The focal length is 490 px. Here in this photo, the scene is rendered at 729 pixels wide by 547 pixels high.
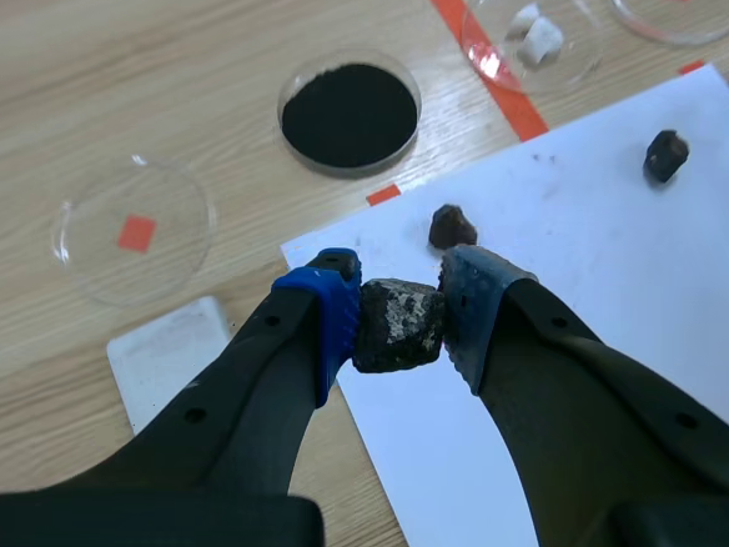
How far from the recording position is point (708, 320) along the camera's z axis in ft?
0.856

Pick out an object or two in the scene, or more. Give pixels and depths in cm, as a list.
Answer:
- streak plate (171, 356): 24.7 cm
- smaller dark rock (451, 227): 26.1 cm
- white paper (603, 227): 27.8 cm
- mineral (396, 329): 12.6 cm

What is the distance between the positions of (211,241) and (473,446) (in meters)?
0.180

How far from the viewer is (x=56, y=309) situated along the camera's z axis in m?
0.270

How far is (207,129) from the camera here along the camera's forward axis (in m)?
0.304

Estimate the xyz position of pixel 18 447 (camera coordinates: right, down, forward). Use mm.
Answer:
(-179, 90, 248)

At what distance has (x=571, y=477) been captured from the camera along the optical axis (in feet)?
0.294

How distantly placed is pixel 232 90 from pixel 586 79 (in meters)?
0.224

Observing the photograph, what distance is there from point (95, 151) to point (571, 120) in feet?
0.964

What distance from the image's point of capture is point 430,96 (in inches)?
12.11

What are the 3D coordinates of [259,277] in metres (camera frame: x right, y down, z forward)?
(-0.059, 0.002, 0.273)

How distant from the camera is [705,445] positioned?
0.069 meters

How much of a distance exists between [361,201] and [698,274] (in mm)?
190

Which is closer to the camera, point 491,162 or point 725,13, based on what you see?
point 491,162

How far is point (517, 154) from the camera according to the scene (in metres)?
0.294

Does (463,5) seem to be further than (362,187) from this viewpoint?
Yes

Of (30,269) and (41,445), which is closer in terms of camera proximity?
(41,445)

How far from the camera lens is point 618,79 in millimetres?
309
